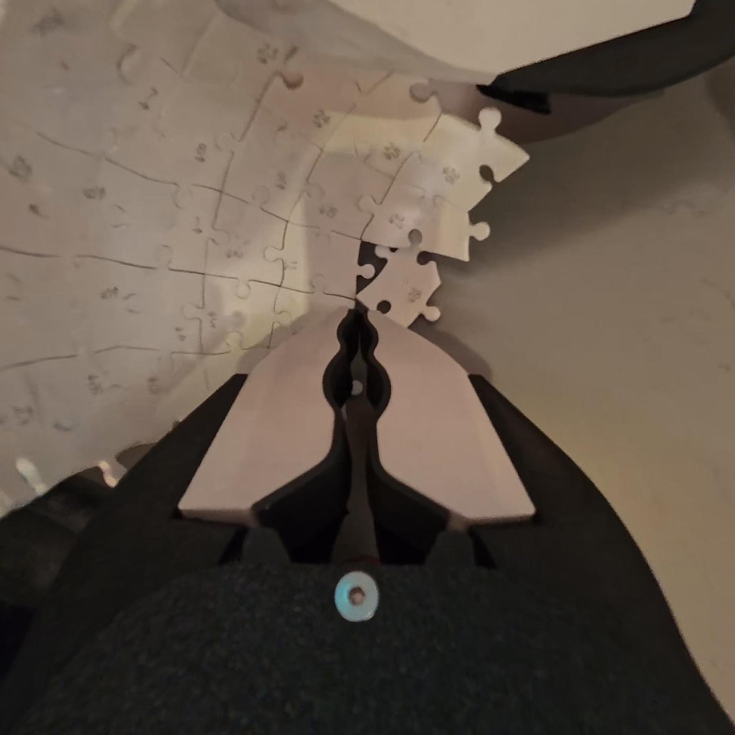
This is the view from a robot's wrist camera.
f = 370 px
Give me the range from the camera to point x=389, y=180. 0.119 meters.
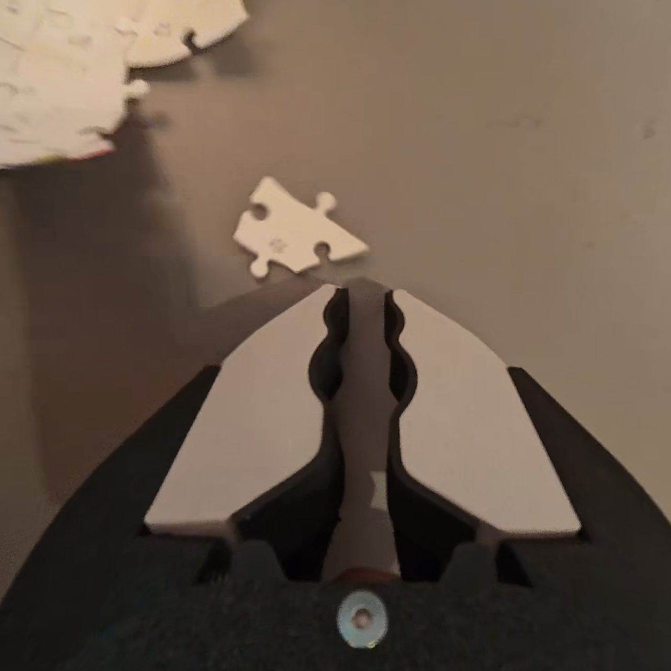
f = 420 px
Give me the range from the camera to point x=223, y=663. 0.047 meters.
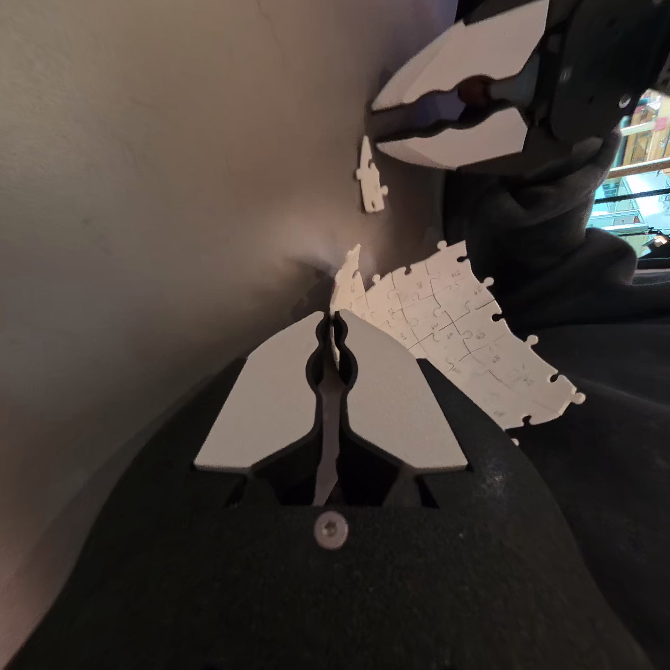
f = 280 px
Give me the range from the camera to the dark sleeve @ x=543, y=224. 0.289 meters.
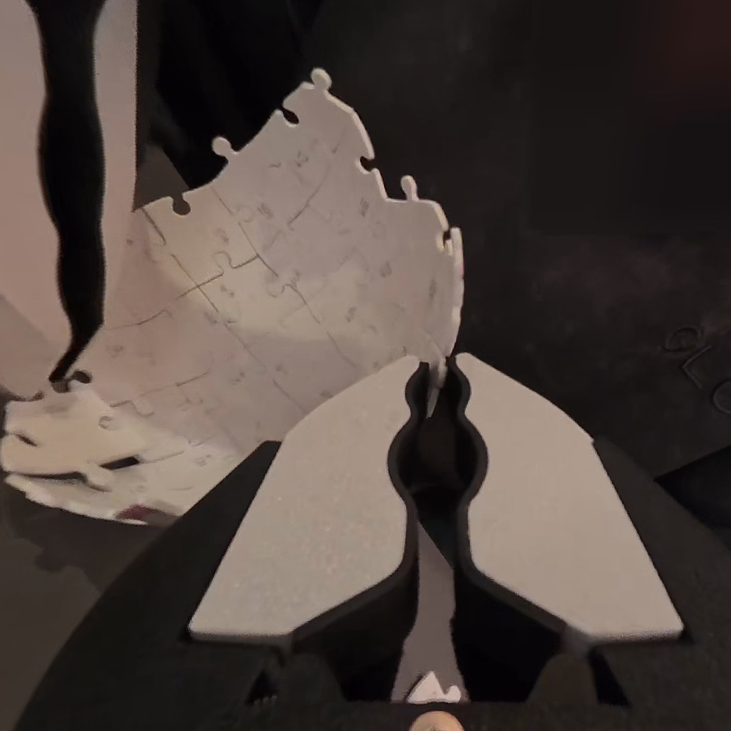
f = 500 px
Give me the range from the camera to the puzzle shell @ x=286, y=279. 0.190 meters.
